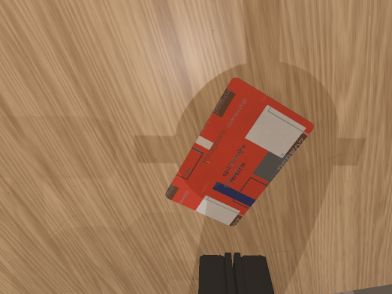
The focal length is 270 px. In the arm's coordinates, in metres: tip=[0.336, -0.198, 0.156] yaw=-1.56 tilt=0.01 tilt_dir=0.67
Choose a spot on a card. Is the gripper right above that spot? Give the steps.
Card: at (237, 153)
Going straight down, the gripper lands at: (222, 168)
Error right in the image ≈ 0.009 m
Error up in the image ≈ 0.010 m
Image right, in the arm's axes = (cos(yaw), sin(yaw)) = (cos(-1.56), sin(-1.56)) = (0.011, -1.000)
Image up, in the arm's axes = (-sin(yaw), cos(yaw)) = (1.000, 0.011)
Move = error right × image right + error up × image up = 0.009 × (0.011, -1.000) + 0.010 × (1.000, 0.011) = (0.010, -0.009) m
Goal = tip + move = (0.336, -0.198) + (0.010, -0.009) = (0.346, -0.207) m
Distance to move = √(0.010² + (-0.009)²) = 0.013 m
Lined up (within 0.02 m)? 0.013 < 0.02, so yes
